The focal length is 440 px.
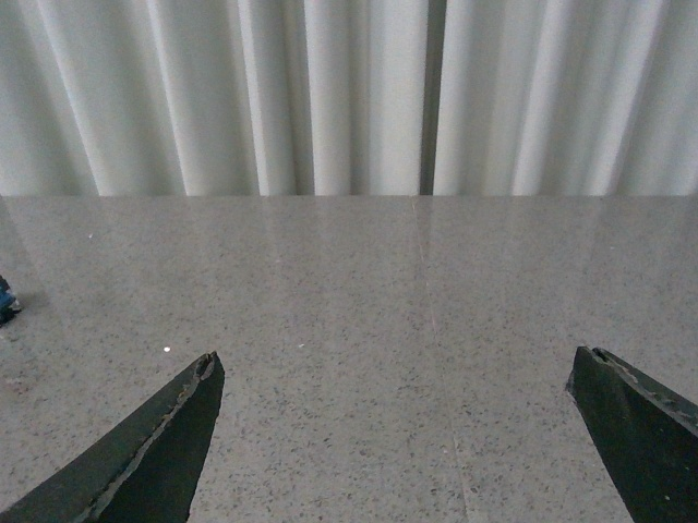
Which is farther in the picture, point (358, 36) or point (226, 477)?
point (358, 36)

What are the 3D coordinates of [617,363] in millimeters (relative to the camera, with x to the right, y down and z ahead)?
(56, 20, 89)

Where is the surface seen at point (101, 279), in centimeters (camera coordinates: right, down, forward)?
(-25.2, 1.3, 43.9)

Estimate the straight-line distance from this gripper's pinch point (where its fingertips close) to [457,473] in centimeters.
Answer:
18.6

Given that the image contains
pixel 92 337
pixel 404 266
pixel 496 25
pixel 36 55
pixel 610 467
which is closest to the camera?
pixel 610 467

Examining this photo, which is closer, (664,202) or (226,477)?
(226,477)

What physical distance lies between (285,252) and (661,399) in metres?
0.429

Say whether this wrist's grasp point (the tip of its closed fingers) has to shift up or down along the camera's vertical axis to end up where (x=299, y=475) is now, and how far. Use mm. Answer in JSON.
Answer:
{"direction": "down", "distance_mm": 99}

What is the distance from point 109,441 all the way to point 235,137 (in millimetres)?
624

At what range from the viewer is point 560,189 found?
641 mm

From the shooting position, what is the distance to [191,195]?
64.8 centimetres

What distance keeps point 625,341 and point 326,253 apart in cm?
29.1

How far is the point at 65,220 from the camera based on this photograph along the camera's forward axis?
566 millimetres

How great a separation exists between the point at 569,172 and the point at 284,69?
1.418 feet

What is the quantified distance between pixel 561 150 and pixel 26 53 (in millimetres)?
743

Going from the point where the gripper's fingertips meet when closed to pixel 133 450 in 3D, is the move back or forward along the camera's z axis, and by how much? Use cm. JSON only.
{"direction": "back", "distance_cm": 3.3}

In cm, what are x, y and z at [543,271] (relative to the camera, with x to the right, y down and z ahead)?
(19.8, 0.5, 44.1)

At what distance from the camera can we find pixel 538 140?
1.938 feet

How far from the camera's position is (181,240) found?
0.516 m

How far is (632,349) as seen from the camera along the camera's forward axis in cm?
34.0

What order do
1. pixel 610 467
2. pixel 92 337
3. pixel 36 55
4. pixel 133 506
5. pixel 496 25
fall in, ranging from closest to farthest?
pixel 133 506 → pixel 610 467 → pixel 92 337 → pixel 496 25 → pixel 36 55

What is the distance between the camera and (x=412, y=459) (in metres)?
0.258

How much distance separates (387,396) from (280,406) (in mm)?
73

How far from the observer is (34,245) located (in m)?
0.506

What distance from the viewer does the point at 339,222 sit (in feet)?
1.812

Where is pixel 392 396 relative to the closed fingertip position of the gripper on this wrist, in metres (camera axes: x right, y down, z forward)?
(0.022, 0.067, 0.200)

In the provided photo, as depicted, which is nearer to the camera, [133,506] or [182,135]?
[133,506]
